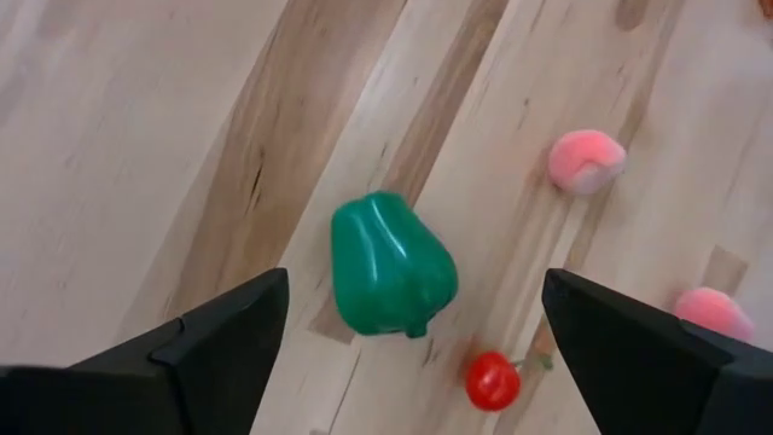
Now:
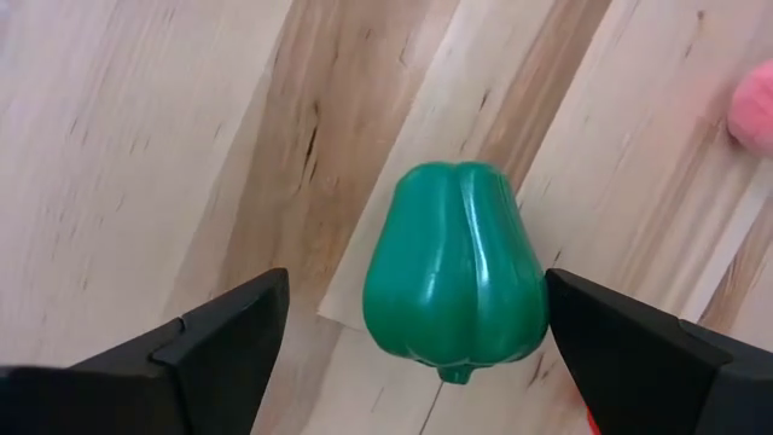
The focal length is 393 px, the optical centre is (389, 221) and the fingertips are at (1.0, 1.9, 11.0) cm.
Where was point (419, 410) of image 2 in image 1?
[337, 389]
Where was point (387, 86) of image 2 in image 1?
[314, 140]
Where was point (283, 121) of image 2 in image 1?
[236, 162]
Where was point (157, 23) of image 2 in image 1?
[144, 91]
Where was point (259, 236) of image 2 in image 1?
[212, 249]
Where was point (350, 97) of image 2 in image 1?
[287, 146]
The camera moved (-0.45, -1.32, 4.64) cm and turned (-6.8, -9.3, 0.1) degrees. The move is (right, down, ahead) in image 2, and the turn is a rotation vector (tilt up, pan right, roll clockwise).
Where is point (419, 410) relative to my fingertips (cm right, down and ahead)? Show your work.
Match in image 1: (337, 389)
Lens distortion: small
Corrected for the turn = (337, 389) rotated by (6.8, 9.3, -0.1) degrees = (402, 335)
Shift in y = 335 - 410 = -75 px
Pixels from centre = 335 - 221 = 114 px
Depth = (focal length · move down - pixels from centre · move ahead) / shift = (393 · (-1.32) - 114 · 4.64) / (-75) = (-518.76 - 528.96) / (-75) = -1047.72 / (-75) = 14.0 cm
Right of the camera = (x - centre x) · depth / focal length = (419 - 389) · 14.0 / 393 = 1.1 cm
Down from the camera = (y - centre y) · depth / focal length = (410 - 221) · 14.0 / 393 = 6.7 cm
Offset = (right, down, depth) - fingertips = (1.1, 6.7, 14.0) - (1.0, 1.9, 11.0) = (0.1, 4.8, 3.0) cm
Between the fingers? no
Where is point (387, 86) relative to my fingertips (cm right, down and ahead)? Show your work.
Match in image 1: (314, 140)
Lens distortion: small
Corrected for the turn = (314, 140) rotated by (6.8, 9.3, -0.1) degrees = (377, 92)
Shift in x = 377 - 387 = -10 px
Pixels from centre = 377 - 389 = -12 px
Depth = (focal length · move right - pixels from centre · move ahead) / shift = (393 · (-0.45) - (-12) · 4.64) / (-10) = (-176.85 - (-55.68)) / (-10) = -121.17 / (-10) = 12.1 cm
Right of the camera = (x - centre x) · depth / focal length = (387 - 389) · 12.1 / 393 = -0.1 cm
Down from the camera = (y - centre y) · depth / focal length = (86 - 221) · 12.1 / 393 = -4.2 cm
Offset = (right, down, depth) - fingertips = (-0.1, -4.2, 12.1) - (1.0, 1.9, 11.0) = (-1.1, -6.1, 1.1) cm
Between the fingers? no
